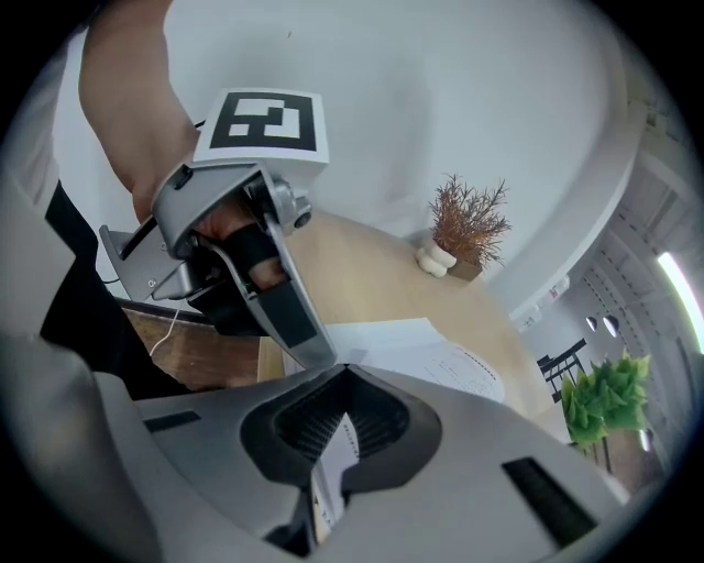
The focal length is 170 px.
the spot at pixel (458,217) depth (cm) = 35
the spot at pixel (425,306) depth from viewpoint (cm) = 32
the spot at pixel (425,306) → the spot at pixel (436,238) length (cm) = 21
